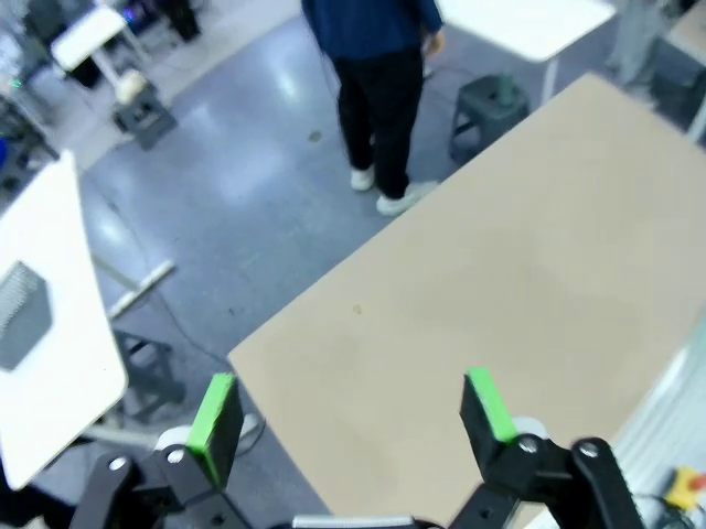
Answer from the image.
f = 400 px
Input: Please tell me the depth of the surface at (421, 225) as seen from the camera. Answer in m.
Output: 0.80
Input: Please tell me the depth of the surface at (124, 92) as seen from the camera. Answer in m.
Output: 2.26
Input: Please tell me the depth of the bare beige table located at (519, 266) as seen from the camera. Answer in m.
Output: 0.71
